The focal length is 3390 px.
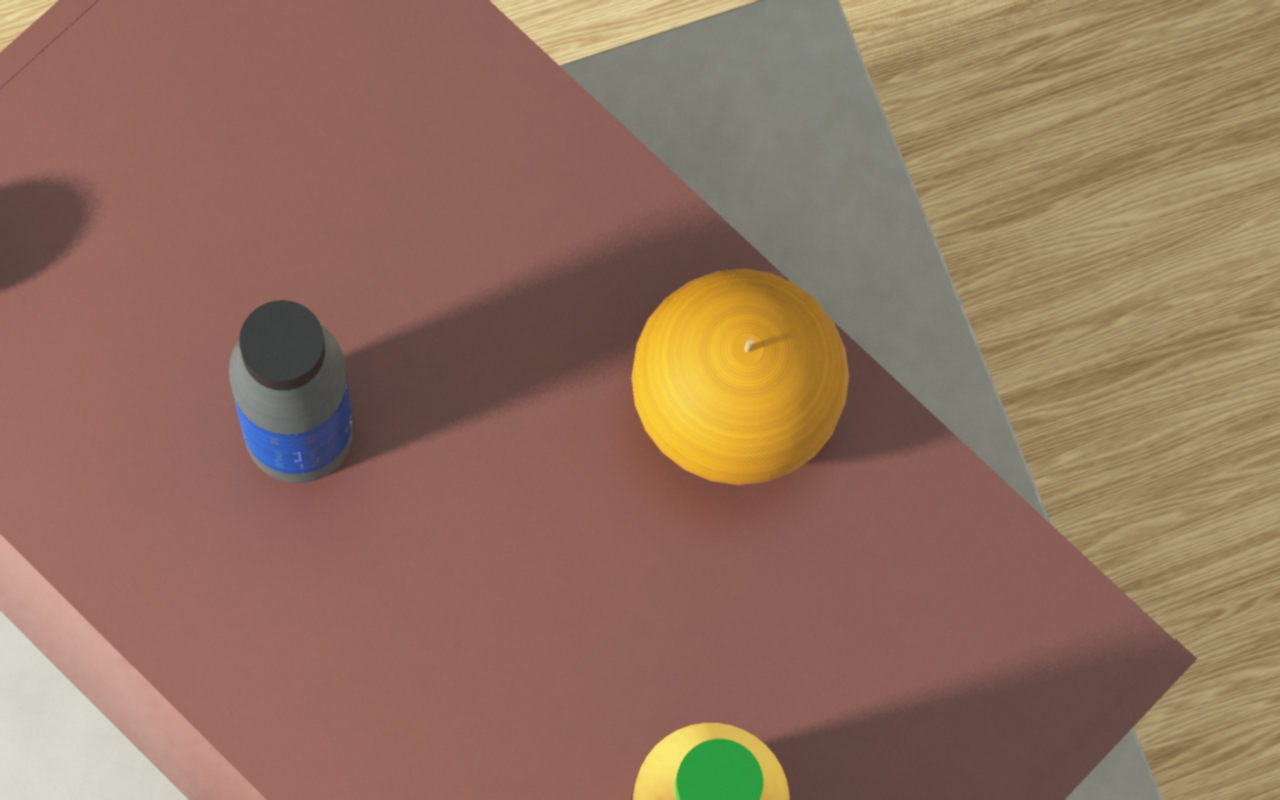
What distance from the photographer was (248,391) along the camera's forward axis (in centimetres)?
123.0

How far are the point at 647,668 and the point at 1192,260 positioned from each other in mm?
1264

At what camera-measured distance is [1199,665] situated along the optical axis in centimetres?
241.0

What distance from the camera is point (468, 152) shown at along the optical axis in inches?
53.64

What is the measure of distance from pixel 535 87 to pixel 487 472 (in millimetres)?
162

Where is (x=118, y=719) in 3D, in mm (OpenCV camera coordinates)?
(-253, 155, 1644)

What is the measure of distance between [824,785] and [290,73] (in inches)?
14.04

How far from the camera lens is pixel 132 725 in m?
1.59

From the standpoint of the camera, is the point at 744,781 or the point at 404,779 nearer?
the point at 744,781

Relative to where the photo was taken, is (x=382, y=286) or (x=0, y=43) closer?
(x=382, y=286)

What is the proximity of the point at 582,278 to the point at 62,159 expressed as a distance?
0.21 meters

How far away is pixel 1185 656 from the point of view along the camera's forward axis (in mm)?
1321

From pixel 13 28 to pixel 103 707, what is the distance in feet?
3.12

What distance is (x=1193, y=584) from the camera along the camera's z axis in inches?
95.50

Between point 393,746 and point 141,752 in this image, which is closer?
point 393,746

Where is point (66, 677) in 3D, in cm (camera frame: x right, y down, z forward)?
(-29.0, 14.0, 171.8)

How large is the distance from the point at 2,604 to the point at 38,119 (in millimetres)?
380

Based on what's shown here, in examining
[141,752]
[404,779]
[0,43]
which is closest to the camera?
[404,779]

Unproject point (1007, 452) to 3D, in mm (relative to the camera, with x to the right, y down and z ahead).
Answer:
(192, 27, 1773)

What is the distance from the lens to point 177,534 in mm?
1315

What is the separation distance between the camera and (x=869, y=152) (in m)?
1.81

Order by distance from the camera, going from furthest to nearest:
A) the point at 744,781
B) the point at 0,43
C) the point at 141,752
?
the point at 0,43
the point at 141,752
the point at 744,781

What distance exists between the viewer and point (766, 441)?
1271 millimetres
